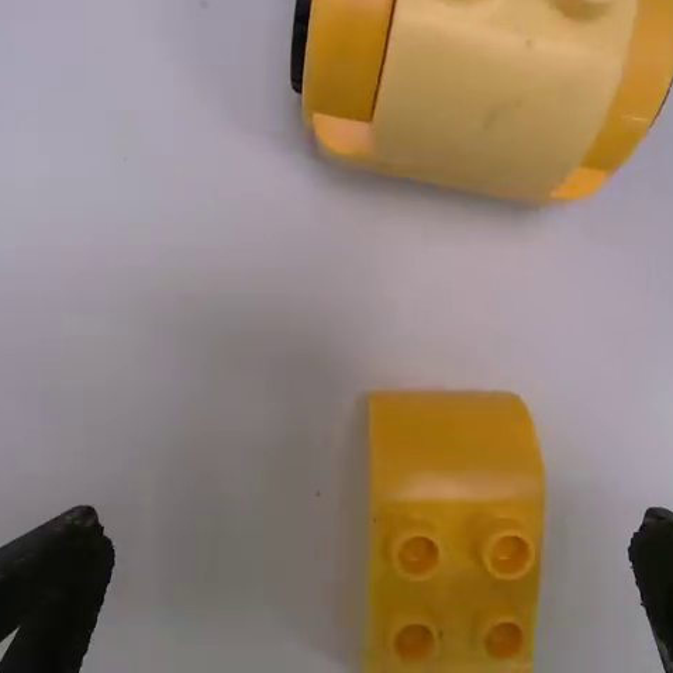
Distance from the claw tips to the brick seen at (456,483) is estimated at 2 cm.
